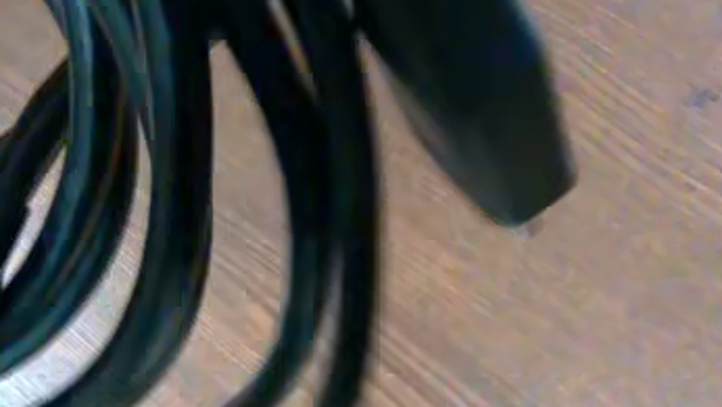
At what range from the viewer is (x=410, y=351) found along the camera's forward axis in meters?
0.34

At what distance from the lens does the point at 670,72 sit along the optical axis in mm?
352

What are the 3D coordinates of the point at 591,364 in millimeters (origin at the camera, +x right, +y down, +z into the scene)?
(107, 75, 325)

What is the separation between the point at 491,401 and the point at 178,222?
273 millimetres

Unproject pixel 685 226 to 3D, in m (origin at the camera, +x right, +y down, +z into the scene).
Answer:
(0.154, 0.011, 0.334)

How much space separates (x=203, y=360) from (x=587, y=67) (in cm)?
24.9

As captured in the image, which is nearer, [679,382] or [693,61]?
[679,382]

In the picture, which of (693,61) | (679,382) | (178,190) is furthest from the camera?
(693,61)

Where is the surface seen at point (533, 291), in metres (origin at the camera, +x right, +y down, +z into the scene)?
(0.083, 0.043, 0.336)

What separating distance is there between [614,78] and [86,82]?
0.32m

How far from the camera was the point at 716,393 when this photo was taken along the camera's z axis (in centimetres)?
31.6

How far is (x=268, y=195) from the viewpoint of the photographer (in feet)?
1.19

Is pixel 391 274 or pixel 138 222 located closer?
pixel 391 274

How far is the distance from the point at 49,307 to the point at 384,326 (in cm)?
26.6

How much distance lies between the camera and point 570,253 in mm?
338

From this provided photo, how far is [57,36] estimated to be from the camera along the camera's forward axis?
0.40 metres

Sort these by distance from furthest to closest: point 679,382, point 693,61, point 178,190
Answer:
point 693,61, point 679,382, point 178,190

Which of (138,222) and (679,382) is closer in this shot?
(679,382)

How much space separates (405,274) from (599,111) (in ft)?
0.42

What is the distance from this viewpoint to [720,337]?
1.055ft

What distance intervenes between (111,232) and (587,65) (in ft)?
1.03

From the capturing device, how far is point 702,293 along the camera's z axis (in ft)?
1.07

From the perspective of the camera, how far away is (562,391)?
0.32m
